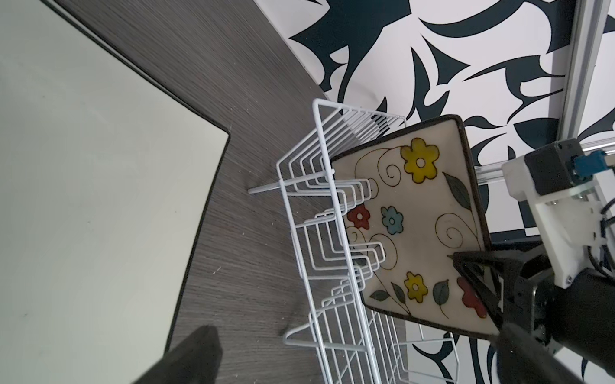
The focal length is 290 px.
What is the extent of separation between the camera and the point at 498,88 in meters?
0.495

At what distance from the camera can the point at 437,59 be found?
46.5 cm

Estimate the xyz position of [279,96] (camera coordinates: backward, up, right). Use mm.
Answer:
(-390, 120, -34)

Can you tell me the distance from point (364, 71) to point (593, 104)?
1.531ft

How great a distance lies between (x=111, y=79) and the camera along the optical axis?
0.198 metres

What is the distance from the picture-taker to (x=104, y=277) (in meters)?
0.175

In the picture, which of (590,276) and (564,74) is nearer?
(590,276)

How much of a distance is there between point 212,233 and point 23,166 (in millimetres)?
134

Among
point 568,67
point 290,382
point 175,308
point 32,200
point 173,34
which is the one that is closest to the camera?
point 32,200

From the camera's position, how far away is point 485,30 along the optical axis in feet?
1.339

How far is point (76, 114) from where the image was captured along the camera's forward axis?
0.581 feet

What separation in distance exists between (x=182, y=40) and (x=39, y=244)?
0.195 m

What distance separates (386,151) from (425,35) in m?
0.233

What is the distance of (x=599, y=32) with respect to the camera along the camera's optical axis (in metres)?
0.344

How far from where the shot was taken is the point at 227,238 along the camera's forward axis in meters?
0.286

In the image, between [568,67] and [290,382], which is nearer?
[290,382]

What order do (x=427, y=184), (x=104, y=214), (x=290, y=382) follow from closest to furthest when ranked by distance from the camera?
(x=104, y=214), (x=427, y=184), (x=290, y=382)

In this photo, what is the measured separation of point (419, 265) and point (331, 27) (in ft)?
1.154

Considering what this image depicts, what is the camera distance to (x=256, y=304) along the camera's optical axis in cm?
30.2

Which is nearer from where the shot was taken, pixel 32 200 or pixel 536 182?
pixel 32 200

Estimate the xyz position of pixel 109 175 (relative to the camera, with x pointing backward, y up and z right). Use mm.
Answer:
(-185, 10, -109)

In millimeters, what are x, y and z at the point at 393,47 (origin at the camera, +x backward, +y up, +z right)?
(-455, 224, 144)

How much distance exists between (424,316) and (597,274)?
0.191 metres
